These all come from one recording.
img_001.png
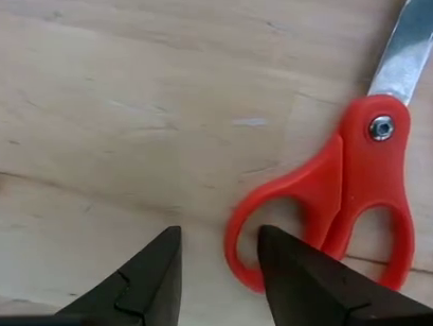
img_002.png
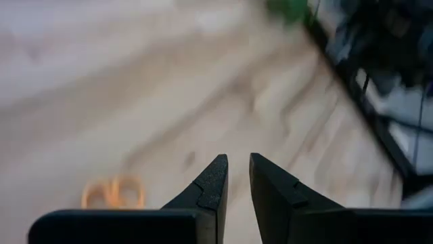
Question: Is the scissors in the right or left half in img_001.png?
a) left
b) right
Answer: b

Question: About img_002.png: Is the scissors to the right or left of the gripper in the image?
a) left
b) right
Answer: a

